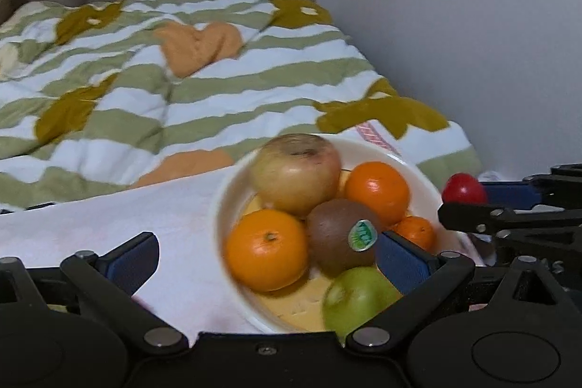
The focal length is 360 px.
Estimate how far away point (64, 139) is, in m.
0.553
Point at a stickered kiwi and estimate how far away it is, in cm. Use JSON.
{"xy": [341, 235], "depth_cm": 22.9}
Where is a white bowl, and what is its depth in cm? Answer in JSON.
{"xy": [230, 195], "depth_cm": 28.4}
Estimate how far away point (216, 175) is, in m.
0.354
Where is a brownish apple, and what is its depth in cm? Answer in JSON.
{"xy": [296, 173], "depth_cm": 26.1}
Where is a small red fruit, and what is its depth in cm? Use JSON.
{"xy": [464, 189], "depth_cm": 20.5}
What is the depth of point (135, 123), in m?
0.595
